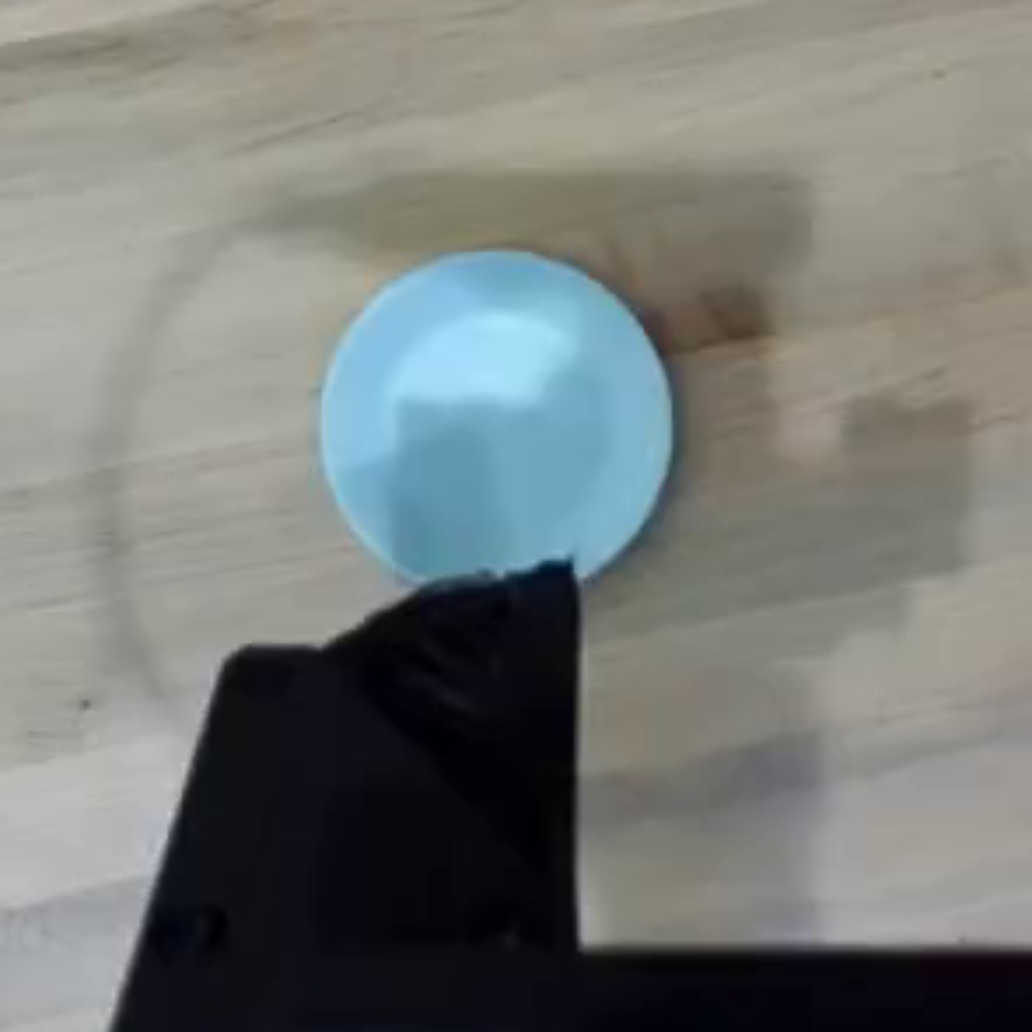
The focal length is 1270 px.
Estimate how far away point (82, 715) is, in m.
0.431
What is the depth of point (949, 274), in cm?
42.7
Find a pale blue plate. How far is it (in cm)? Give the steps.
Pixel: (498, 400)
Edge pixels: (323, 418), (669, 418)
Span in the image = 669 − 323 = 346 px
Physical span ≈ 11.4 cm
Depth = focal length × physical span ÷ span in the image = 1270 × 11.4 ÷ 346 = 41.8 cm
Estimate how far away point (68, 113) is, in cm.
40.6
